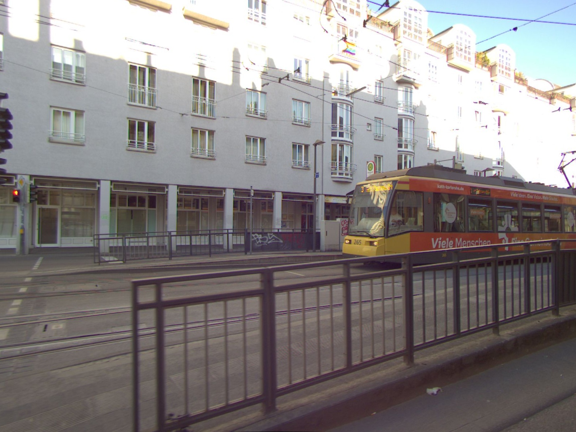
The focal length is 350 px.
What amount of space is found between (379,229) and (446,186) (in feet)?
9.33

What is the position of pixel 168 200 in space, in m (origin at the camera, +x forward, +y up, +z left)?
(18.90, 0.79, 6.41)

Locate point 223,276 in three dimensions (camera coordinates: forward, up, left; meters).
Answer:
(10.69, -1.76, 1.98)

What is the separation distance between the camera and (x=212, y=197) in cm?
2317

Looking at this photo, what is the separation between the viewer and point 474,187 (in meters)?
13.0

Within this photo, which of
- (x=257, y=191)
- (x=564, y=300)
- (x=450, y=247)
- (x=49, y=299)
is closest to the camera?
(x=564, y=300)

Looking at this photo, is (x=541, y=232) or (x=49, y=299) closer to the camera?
(x=49, y=299)

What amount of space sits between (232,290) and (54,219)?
1522 cm

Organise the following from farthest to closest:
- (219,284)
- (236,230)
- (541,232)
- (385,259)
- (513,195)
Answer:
(236,230)
(541,232)
(513,195)
(385,259)
(219,284)

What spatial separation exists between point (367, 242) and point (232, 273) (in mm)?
4389

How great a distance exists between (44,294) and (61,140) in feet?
36.3

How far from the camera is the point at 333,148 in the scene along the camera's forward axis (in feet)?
84.9

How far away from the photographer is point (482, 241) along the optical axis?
1307 cm

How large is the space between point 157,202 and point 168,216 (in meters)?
3.06

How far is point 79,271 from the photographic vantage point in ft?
42.0

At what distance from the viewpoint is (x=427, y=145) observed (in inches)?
1195

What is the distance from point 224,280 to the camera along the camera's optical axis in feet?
32.7

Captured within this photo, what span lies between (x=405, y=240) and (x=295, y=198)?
15736 millimetres

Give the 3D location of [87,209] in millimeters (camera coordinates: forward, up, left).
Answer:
(19829, 337, 11345)

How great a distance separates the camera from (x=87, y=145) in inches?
666

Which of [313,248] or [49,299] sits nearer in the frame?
[49,299]

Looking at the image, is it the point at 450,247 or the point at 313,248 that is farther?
the point at 313,248

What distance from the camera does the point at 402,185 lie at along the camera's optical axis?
1131 centimetres
